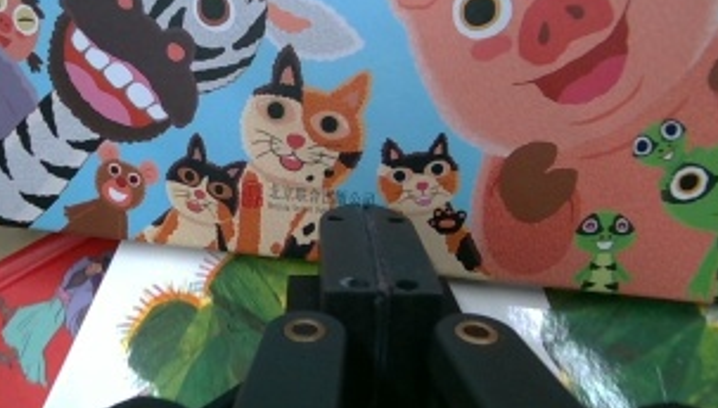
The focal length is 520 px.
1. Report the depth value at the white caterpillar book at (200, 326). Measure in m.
Approx. 0.105 meters.
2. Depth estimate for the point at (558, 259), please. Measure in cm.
Approx. 10.0 centimeters.
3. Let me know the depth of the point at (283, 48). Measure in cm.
Approx. 8.6 centimeters.
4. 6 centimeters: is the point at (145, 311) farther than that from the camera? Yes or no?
Yes.
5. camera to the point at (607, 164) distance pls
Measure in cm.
Approx. 8.9 centimeters.
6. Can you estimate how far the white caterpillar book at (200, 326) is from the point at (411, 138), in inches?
Approx. 2.3 inches.
